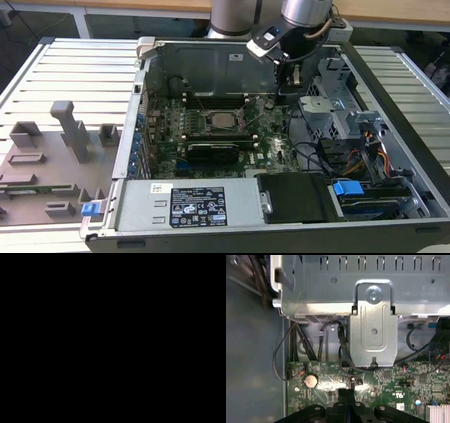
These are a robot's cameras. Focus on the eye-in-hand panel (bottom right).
**Question:** which one is more distant the motherboard seen at (383, 377) or the spot at (268, 310)
**Answer:** the motherboard seen at (383, 377)

**Question:** How far is the spot at (410, 272) from me, looking through this camera?
**Answer:** around 139mm

**Question:** Please tell me the depth of the spot at (260, 347) as seen from the camera.
**Answer:** around 149mm

**Question:** Length of the straight line joining the spot at (442, 362) and the spot at (410, 272)?
**Answer:** around 159mm

**Question:** What is the direct line distance between the motherboard seen at (383, 377) and the spot at (280, 284)?
**Answer:** around 203mm

